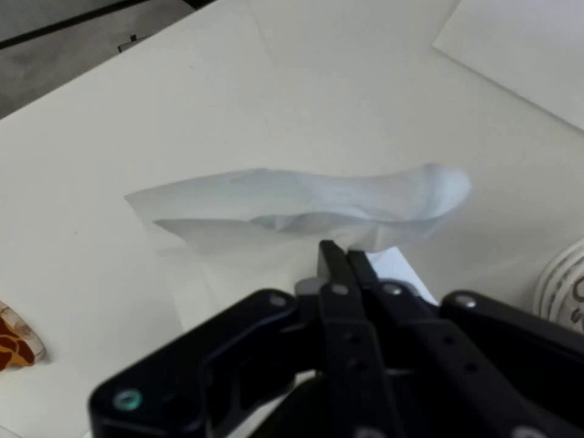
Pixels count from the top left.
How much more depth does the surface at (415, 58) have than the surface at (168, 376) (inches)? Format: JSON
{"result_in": 5.8}
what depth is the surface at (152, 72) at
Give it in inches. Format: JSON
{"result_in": 9.8}
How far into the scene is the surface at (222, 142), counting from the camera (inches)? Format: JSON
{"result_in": 10.0}
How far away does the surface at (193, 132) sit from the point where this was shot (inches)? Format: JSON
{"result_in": 10.0}
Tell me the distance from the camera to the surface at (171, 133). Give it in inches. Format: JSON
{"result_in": 10.0}
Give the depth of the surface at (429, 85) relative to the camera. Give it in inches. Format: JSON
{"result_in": 9.4}
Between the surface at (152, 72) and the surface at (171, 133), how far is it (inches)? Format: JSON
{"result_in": 1.4}
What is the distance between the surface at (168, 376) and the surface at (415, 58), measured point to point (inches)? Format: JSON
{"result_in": 8.1}
